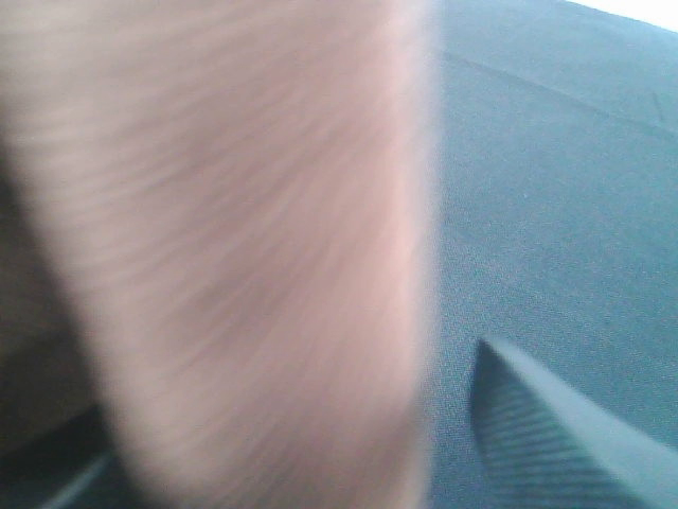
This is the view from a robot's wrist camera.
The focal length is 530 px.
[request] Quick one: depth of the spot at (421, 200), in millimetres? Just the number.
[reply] 499
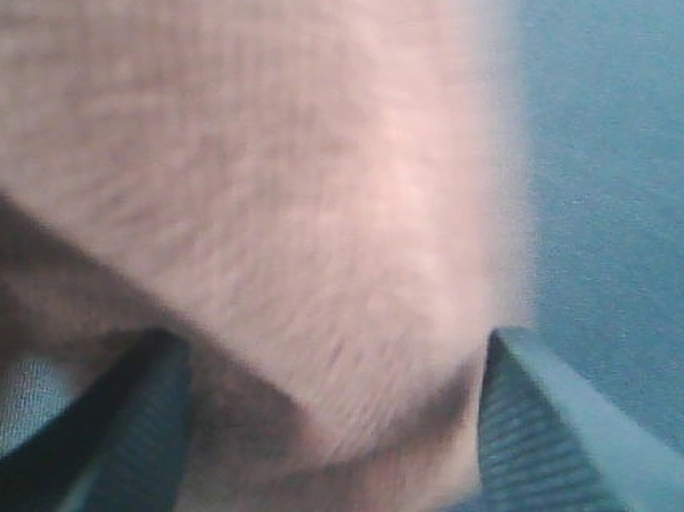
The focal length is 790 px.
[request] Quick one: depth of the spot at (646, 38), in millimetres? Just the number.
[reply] 440
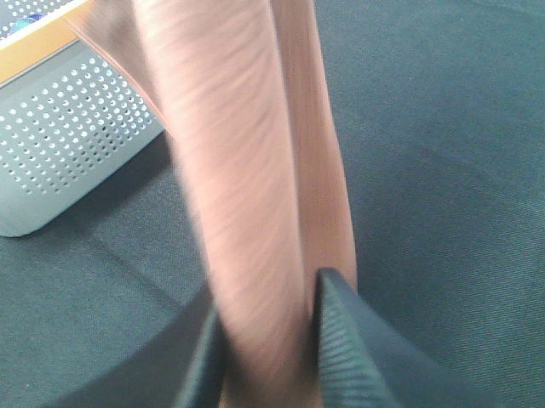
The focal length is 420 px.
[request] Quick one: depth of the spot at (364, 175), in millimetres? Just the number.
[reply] 418
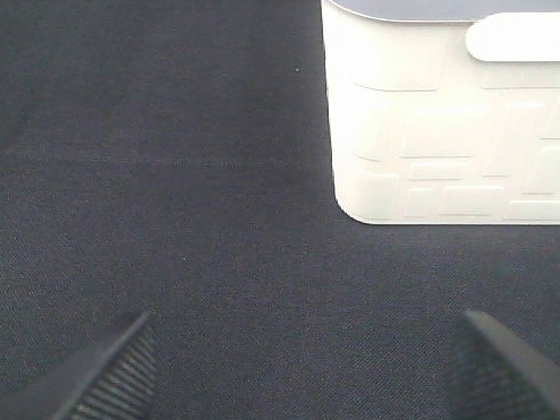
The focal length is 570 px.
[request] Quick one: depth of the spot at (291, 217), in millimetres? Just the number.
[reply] 436
